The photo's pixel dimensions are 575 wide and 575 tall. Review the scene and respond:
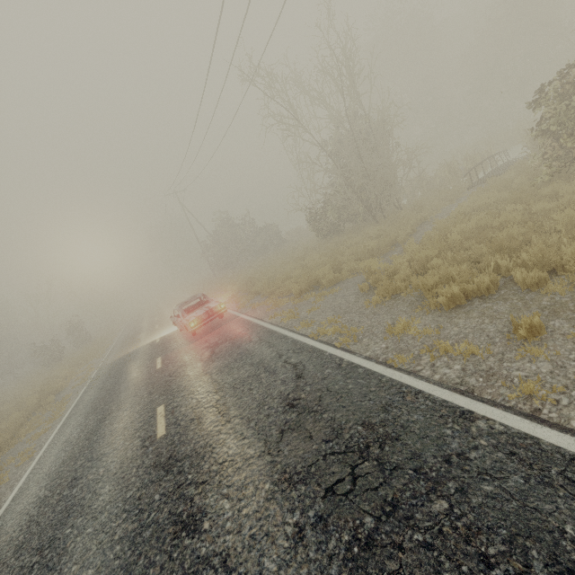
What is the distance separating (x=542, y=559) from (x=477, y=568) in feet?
1.36

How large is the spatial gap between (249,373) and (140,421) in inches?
112

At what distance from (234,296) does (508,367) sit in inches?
611

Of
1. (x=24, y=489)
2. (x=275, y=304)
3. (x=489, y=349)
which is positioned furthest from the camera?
(x=275, y=304)

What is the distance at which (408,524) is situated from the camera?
246 cm

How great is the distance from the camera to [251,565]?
270cm

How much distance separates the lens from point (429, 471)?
280 centimetres

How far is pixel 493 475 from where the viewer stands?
99.8 inches

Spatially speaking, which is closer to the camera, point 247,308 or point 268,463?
point 268,463

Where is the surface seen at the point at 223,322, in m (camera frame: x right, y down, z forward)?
(-2.77, 1.53, 12.38)

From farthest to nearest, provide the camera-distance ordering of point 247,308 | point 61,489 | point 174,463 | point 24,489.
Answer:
point 247,308
point 24,489
point 61,489
point 174,463

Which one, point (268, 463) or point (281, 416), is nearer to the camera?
point (268, 463)

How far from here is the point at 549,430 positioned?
8.88ft

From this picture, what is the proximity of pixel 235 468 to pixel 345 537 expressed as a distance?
6.13 ft

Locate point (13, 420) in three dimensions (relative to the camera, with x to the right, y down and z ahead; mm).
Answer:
(-12202, 5891, 12781)

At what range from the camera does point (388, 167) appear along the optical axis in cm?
1688

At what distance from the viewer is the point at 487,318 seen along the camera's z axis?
489 cm

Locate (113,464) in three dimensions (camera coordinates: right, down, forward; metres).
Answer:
(-3.36, 3.42, 5.56)

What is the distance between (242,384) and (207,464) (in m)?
2.01

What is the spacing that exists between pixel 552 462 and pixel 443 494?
950mm

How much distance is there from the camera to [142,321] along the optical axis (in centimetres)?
2819

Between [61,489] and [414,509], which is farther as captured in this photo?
[61,489]

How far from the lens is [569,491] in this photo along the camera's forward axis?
7.27 ft
